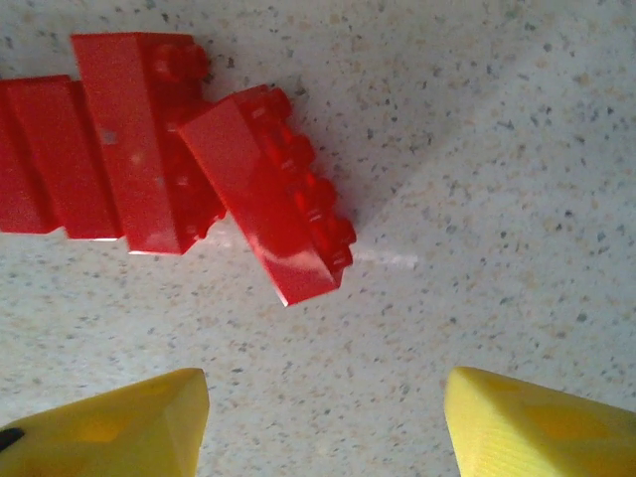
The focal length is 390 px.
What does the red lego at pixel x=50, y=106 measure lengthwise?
1.9 inches.
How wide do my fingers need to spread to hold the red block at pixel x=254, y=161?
I'd say 1.1 inches.
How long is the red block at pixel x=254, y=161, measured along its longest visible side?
Approximately 2.4 inches.
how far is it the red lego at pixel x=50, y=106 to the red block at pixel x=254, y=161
Best guess: 2.4 inches.
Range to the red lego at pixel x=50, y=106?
Roughly 4.3 inches from the viewpoint.
